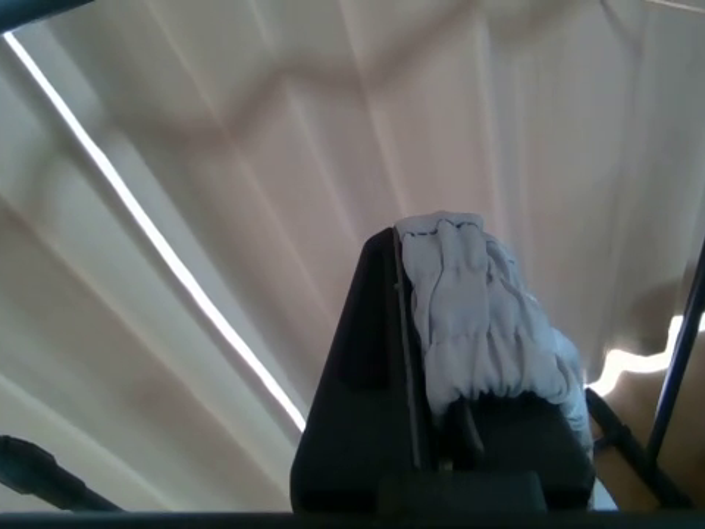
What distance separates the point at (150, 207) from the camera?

19 inches

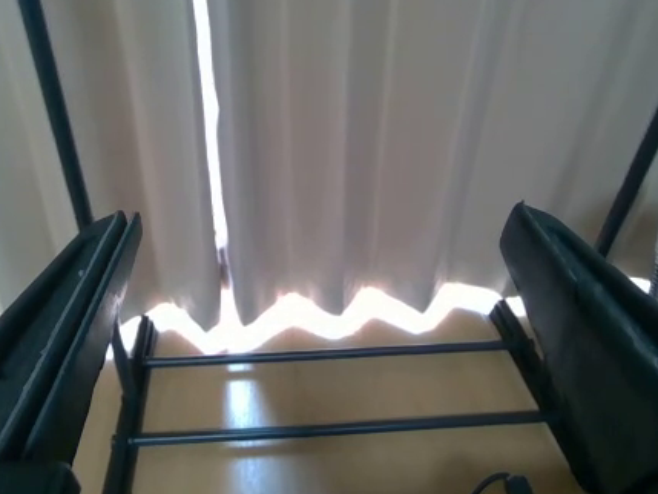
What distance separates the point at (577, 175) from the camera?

38 inches

